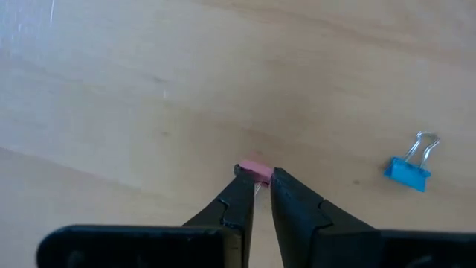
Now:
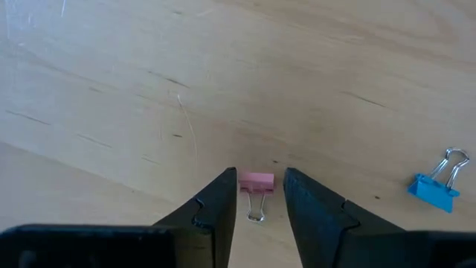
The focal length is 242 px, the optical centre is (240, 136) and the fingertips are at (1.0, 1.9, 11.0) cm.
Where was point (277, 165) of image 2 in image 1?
[268, 156]
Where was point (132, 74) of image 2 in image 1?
[128, 79]
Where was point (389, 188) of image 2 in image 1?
[368, 172]
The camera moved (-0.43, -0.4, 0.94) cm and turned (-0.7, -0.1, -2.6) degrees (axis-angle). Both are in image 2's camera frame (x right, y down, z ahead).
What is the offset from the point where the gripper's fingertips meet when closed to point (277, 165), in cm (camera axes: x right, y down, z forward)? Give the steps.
Same point in image 1: (268, 156)
Lens distortion: small
Without the rotation = (268, 156) rotated by (0.7, 0.1, 2.6) degrees = (268, 154)
Parallax in y = 154 - 165 = -11 px
Pixels from centre = 154 - 136 = 18 px
Depth = (focal length * move down - pixels from centre * move ahead) / parallax = (242 * (-0.4) - 18 * 0.94) / (-11) = (-96.8 - 16.92) / (-11) = -113.72 / (-11) = 10.3 cm
Right of the camera = (x - centre x) * depth / focal length = (277 - 240) * 10.3 / 242 = 1.6 cm
Down from the camera = (y - centre y) * depth / focal length = (165 - 136) * 10.3 / 242 = 1.2 cm
Offset = (right, down, depth) - fingertips = (1.6, 1.2, 10.3) - (1.0, 1.9, 11.0) = (0.6, -0.7, -0.7) cm
Would the fingertips close on that exact spot? yes
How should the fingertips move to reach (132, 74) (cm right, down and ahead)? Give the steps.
Same point in image 1: (128, 79)
Lens distortion: small
Without the rotation = (128, 79) rotated by (0.7, 0.1, 2.6) degrees = (131, 71)
Parallax in y = 71 - 74 = -3 px, too small to triangulate
Depth ~ 10.6 cm
Right of the camera = (x - centre x) * depth / focal length = (132 - 240) * 10.6 / 242 = -4.7 cm
Down from the camera = (y - centre y) * depth / focal length = (74 - 136) * 10.6 / 242 = -2.7 cm
Offset = (right, down, depth) - fingertips = (-4.7, -2.7, 10.6) - (1.0, 1.9, 11.0) = (-5.7, -4.6, -0.4) cm
Would the fingertips close on that exact spot? no
